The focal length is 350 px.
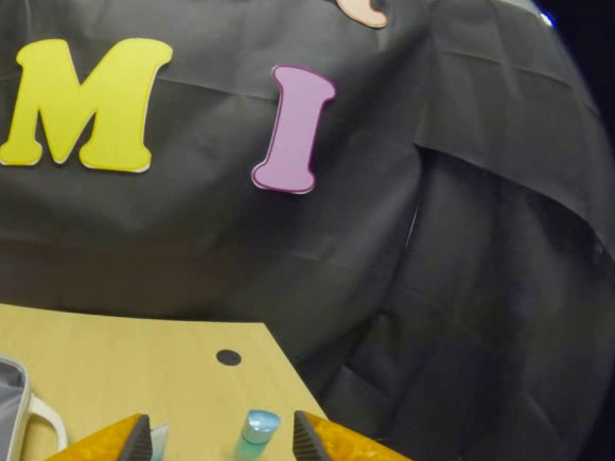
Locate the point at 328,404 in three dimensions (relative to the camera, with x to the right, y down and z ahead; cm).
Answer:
(11.3, 71.9, 116.0)

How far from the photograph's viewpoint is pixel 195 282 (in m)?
0.761

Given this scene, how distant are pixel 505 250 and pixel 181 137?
33.62 inches

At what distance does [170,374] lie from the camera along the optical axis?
22.00 inches

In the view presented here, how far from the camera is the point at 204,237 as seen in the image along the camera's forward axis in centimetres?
73.6

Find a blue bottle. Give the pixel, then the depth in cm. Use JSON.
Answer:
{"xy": [250, 443], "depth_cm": 34.7}

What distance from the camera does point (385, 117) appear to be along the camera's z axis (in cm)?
89.3

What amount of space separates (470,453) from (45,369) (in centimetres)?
117.5

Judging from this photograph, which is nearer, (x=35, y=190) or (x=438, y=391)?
(x=35, y=190)

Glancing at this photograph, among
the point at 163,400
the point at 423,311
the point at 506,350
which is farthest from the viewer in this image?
the point at 423,311

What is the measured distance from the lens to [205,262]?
75.8 cm

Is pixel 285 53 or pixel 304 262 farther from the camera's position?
pixel 304 262

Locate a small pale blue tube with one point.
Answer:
(158,451)

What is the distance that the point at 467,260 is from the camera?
92.8 cm

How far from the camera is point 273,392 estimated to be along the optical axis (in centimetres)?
61.3

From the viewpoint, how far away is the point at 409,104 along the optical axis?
931mm

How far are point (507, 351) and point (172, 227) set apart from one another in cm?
93.6

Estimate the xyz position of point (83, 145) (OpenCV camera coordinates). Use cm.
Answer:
(-42.3, -21.6, 57.5)

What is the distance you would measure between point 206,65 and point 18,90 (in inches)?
15.71
